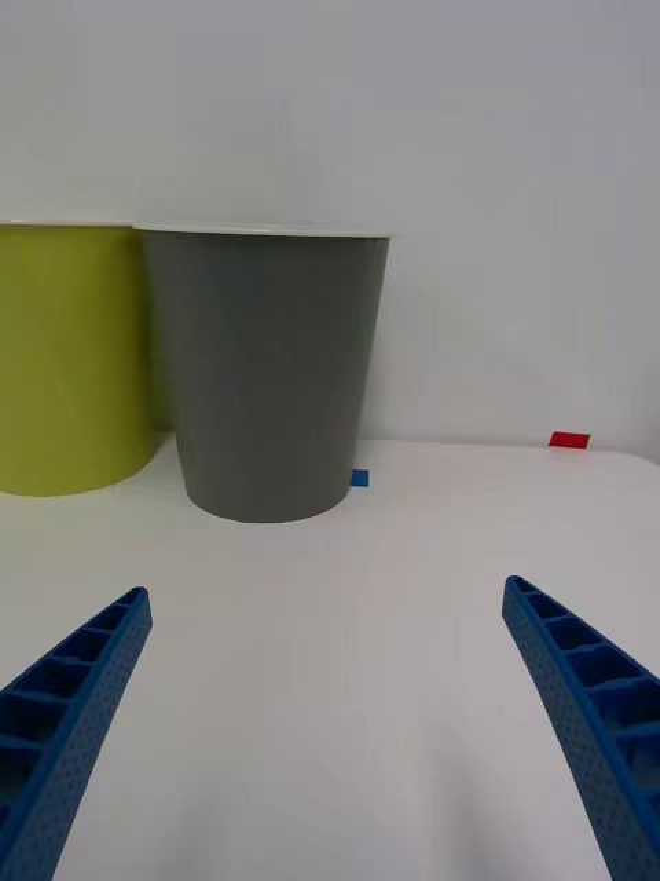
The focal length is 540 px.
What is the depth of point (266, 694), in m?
0.289
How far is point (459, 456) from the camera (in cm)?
60.4
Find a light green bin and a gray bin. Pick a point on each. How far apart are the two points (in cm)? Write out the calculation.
Light green bin: at (68, 358), depth: about 43.7 cm
Gray bin: at (268, 372), depth: about 39.4 cm
Offset in the image plane: about 16.9 cm
Depth offset = 43.7 - 39.4 = 4.3 cm
Total distance = sqrt(offset in the image plane^2 + depth offset^2) = sqrt(16.9^2 + 4.3^2) = 17.4 cm
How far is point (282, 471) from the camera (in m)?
0.436
